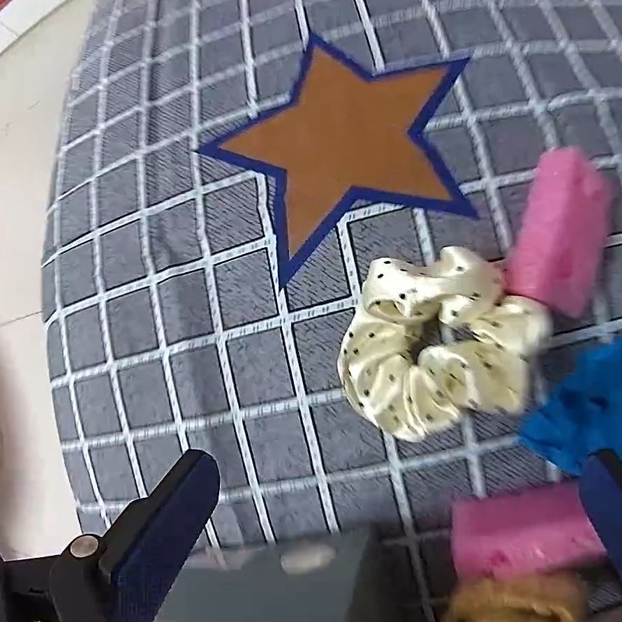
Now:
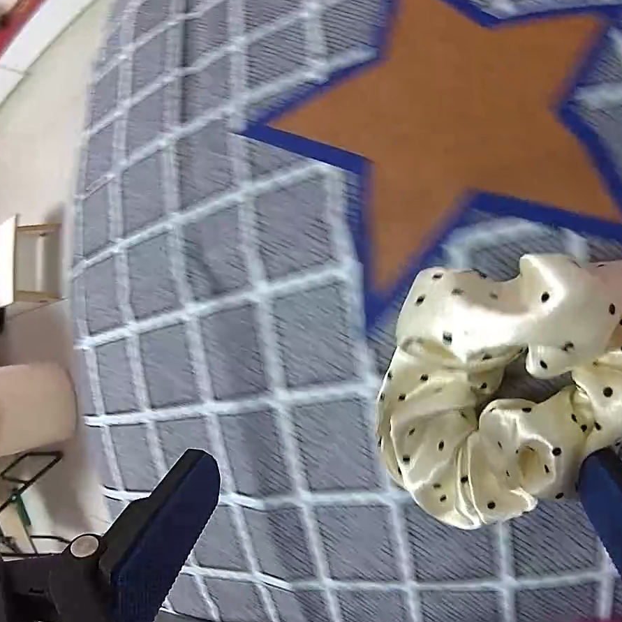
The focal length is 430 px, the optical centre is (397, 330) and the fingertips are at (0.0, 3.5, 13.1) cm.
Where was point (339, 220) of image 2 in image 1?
[265, 209]
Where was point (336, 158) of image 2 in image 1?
[264, 169]
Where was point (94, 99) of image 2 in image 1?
[72, 120]
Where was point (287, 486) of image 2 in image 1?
[225, 406]
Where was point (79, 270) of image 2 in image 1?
[55, 255]
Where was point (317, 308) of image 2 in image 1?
[248, 269]
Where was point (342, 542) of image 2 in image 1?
[266, 448]
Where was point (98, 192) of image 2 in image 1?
[76, 192]
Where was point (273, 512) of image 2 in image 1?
[212, 430]
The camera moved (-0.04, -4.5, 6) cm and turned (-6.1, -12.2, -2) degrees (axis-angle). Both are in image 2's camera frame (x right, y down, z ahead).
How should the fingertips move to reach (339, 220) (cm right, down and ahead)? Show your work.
Match in image 1: (265, 209)
Lens distortion: too large to triangulate
Depth by eye ~ 13.8 cm
Right of the camera = (x - centre x) * depth / focal length = (339 - 397) * 13.8 / 430 = -1.9 cm
Down from the camera = (y - centre y) * depth / focal length = (220 - 330) * 13.8 / 430 = -3.5 cm
Offset = (right, down, depth) - fingertips = (-1.9, -3.5, 13.8) - (0.0, 3.5, 13.1) = (-1.9, -7.0, 0.7) cm
Is that point where the fingertips would close? no
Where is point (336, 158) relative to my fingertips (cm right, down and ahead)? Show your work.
Match in image 1: (264, 169)
Lens distortion: too large to triangulate
Depth by eye ~ 13.8 cm
Right of the camera ~ -2.1 cm
Down from the camera ~ -5.9 cm
Offset = (right, down, depth) - fingertips = (-2.1, -5.9, 13.8) - (0.0, 3.5, 13.1) = (-2.1, -9.4, 0.7) cm
Is that point where the fingertips would close? no
